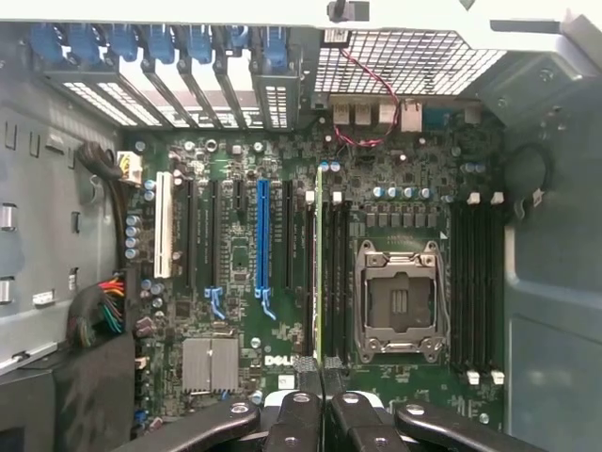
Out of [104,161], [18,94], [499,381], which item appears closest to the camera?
[18,94]

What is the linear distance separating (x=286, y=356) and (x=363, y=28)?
0.249m

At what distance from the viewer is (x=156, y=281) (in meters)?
0.310

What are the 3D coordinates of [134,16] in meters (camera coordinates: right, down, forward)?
(-0.075, -0.097, 0.166)

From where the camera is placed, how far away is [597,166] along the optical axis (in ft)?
0.737

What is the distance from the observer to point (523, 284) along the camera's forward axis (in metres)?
0.299

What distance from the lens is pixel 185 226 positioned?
0.306 meters

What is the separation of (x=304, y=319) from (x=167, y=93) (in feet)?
0.659

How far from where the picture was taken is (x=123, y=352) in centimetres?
26.9

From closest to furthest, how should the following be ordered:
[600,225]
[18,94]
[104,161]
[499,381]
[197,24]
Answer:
[197,24]
[18,94]
[600,225]
[104,161]
[499,381]

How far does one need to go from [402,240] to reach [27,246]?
26.6 cm

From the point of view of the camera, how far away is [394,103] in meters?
0.293

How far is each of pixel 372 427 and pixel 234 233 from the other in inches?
9.79

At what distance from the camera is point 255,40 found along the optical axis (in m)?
0.204

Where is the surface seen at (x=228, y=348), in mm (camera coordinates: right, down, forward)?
(-60, 98, 306)

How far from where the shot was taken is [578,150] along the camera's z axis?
0.785 feet

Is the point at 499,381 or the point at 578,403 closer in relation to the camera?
the point at 578,403

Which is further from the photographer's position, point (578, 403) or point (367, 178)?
point (367, 178)

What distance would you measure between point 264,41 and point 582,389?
0.286 meters

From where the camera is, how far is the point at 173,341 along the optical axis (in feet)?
1.020

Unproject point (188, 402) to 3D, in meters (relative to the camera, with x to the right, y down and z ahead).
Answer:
(-0.094, 0.145, 0.309)

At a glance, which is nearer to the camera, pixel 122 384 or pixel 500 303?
pixel 122 384

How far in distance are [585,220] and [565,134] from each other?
0.061 m
